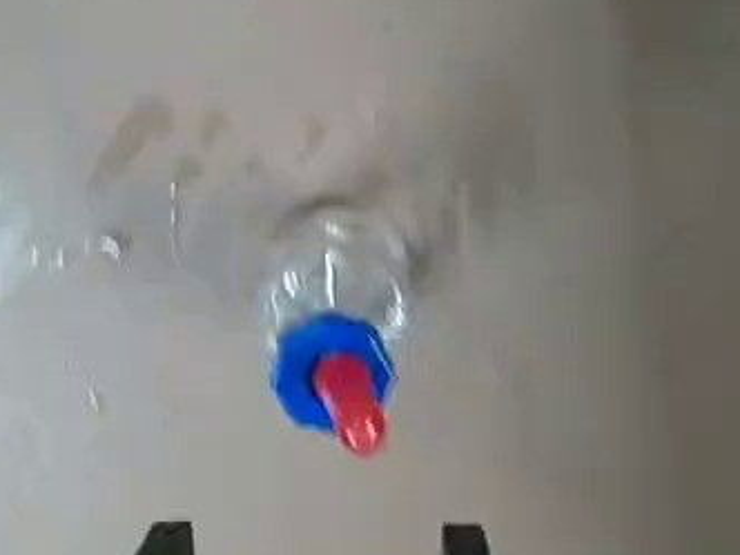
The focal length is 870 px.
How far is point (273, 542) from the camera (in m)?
0.391
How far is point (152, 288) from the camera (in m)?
0.356
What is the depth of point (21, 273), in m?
0.354
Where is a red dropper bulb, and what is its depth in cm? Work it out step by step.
Position in the image: (344, 382)
Edges: (330, 355), (378, 451)
Size in pixels = √((378 − 330)² + (451 − 355)²) = 107 px
Physical size ≈ 3.1 cm
Distance = focal length × physical size / size in pixels = 870 × 3.1 / 107 = 25.2 cm
